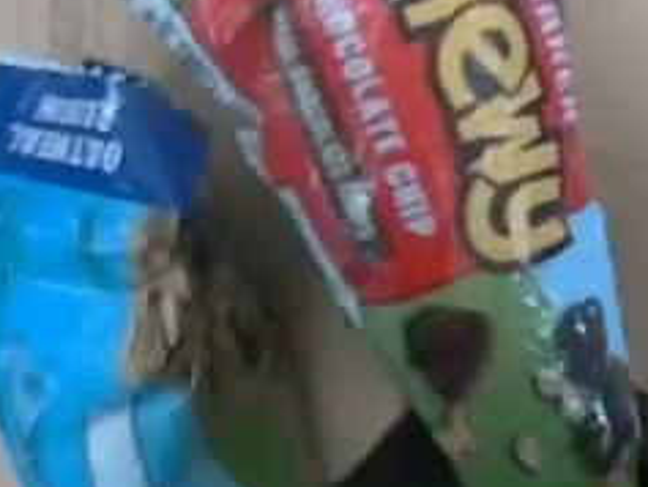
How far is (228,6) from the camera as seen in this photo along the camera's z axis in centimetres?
7.2

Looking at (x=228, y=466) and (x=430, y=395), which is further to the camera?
(x=228, y=466)

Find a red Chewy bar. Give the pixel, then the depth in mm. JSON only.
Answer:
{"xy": [397, 138], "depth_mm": 71}

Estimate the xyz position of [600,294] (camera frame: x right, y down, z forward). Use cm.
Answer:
(2.4, 0.4, 7.4)

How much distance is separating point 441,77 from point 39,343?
52mm

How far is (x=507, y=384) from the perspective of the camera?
0.242ft

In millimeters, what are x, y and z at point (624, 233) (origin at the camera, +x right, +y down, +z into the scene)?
(38, -1, 107)

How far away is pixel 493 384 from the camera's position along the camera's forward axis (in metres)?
0.074

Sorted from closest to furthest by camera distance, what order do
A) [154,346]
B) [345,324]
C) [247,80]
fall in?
1. [247,80]
2. [154,346]
3. [345,324]

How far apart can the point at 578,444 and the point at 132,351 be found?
0.046 m

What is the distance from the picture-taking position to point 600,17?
10.1 centimetres

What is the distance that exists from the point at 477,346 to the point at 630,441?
19 mm

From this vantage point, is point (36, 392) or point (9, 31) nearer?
point (36, 392)

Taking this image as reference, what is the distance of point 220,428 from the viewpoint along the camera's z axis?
9.9cm

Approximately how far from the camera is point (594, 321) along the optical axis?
2.92 inches

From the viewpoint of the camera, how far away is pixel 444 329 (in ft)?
0.242

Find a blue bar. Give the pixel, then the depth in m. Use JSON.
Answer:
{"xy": [113, 329], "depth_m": 0.094}

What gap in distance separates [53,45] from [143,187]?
38mm

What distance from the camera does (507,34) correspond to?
6.9 cm
